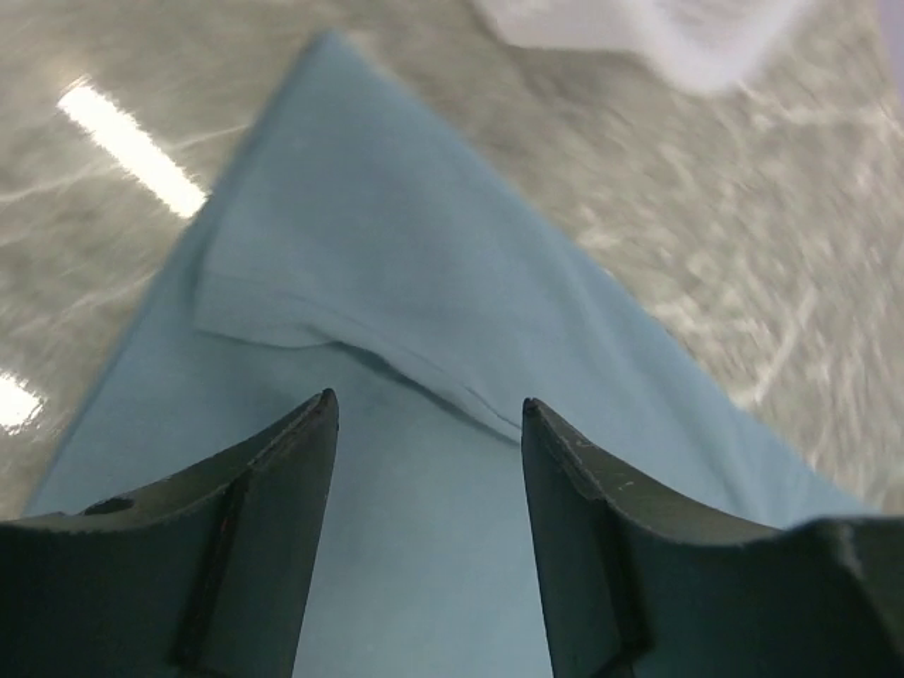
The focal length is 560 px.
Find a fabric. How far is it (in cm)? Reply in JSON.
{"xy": [359, 260], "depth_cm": 22.6}
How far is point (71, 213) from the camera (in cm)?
17.7
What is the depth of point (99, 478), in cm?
19.1
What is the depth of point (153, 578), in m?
0.060
